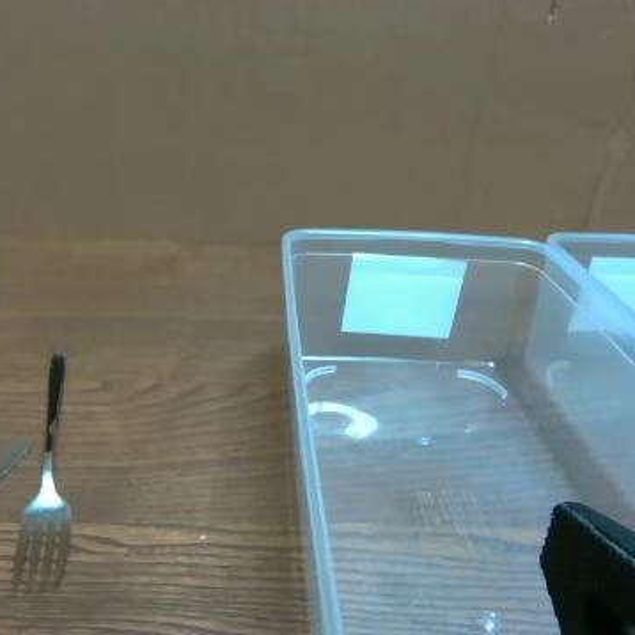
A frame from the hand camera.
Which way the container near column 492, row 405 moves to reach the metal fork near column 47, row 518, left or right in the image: left.
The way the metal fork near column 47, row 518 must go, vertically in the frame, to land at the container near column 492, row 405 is up.
